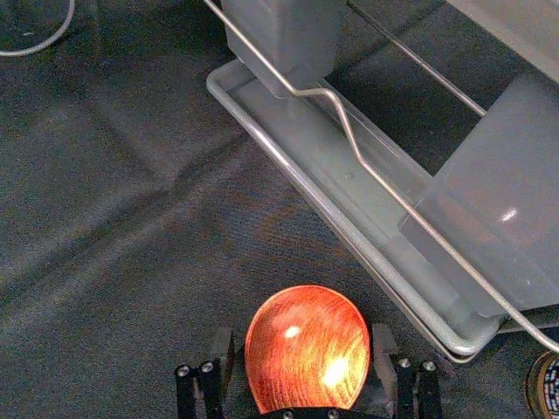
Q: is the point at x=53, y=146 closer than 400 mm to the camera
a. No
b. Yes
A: b
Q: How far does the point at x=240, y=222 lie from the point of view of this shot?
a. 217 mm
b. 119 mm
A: a
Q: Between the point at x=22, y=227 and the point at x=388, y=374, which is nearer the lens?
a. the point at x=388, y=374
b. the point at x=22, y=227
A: a
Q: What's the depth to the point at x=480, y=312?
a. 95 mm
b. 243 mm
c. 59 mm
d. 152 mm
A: d
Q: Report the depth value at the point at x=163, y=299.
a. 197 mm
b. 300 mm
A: a
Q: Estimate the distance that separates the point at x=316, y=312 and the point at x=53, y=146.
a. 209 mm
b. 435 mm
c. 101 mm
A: a
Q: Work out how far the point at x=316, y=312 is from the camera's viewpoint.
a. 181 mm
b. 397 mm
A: a
